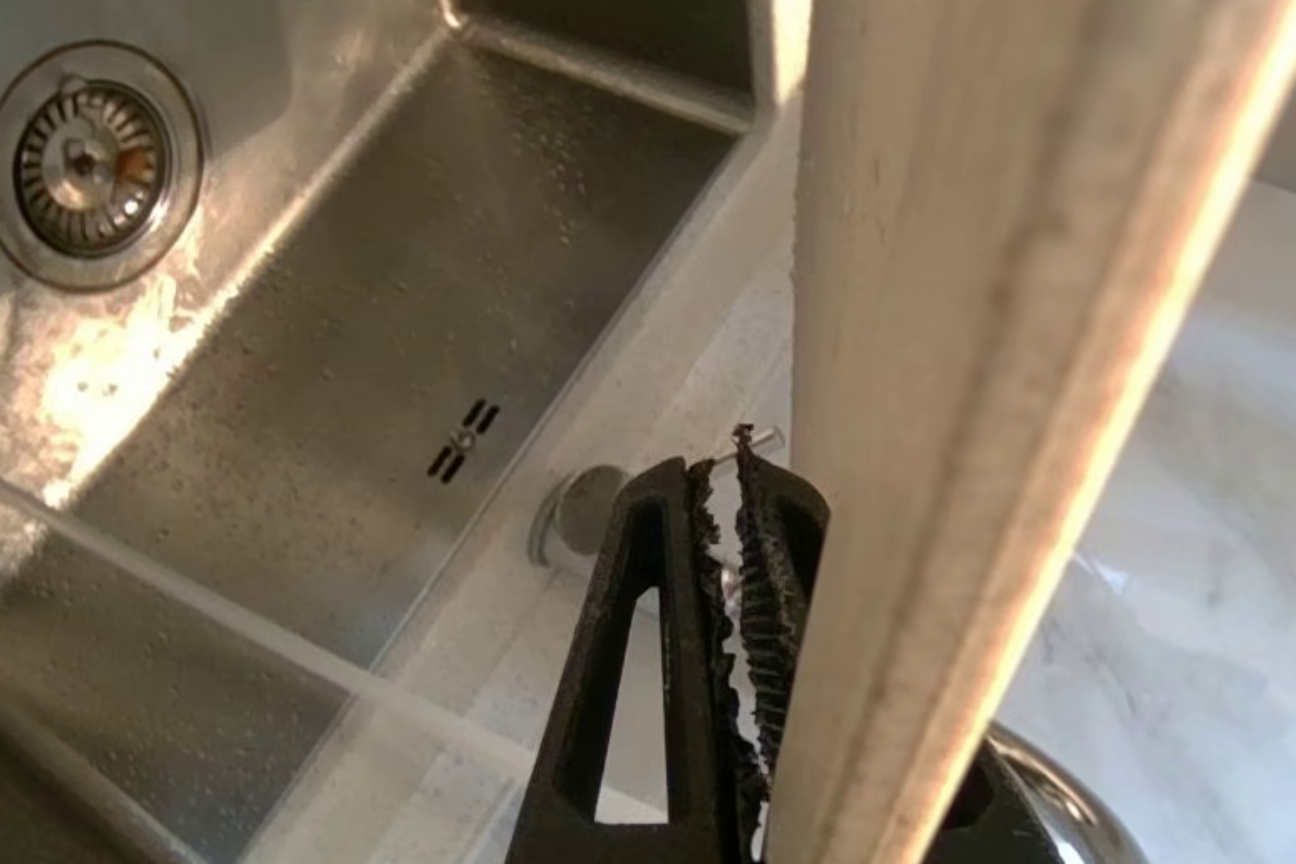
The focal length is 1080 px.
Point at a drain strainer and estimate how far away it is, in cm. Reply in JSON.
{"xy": [92, 134], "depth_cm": 49.5}
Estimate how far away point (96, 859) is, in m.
0.45
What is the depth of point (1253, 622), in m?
0.56
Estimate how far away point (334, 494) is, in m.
0.55
